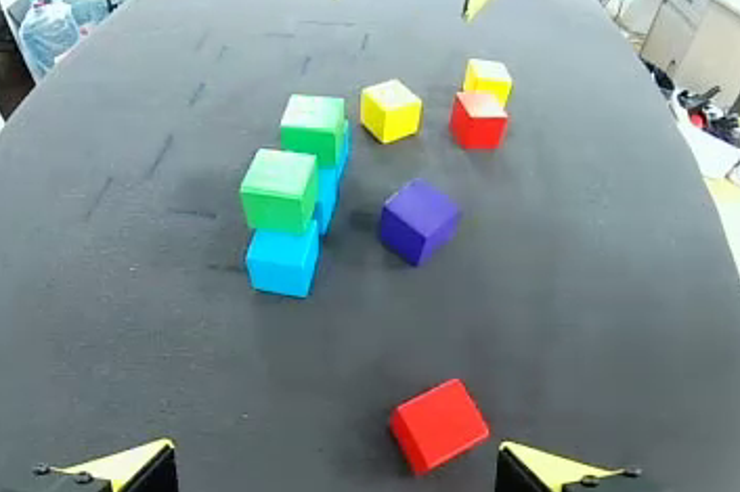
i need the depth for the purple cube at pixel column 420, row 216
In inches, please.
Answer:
About 9 inches
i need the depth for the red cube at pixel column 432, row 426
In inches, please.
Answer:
About 7 inches
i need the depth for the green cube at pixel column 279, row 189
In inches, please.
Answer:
About 8 inches
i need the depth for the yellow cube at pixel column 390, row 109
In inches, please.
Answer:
About 11 inches
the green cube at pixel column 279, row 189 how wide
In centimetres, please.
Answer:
About 3 centimetres
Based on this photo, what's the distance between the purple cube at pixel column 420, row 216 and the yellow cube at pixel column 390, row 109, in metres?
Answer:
About 0.09 metres
